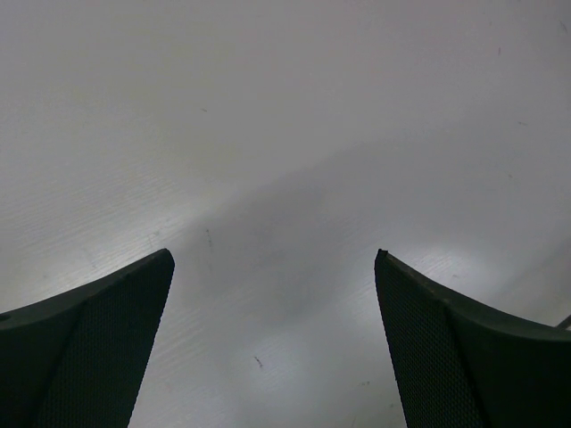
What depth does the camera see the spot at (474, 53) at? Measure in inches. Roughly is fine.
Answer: 17in
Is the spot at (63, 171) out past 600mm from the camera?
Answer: no
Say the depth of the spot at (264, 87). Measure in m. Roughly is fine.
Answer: 0.36m
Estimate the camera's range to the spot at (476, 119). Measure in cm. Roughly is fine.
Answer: 43cm
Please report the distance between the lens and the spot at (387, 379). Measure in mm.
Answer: 373mm
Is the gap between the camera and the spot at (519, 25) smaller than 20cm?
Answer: no
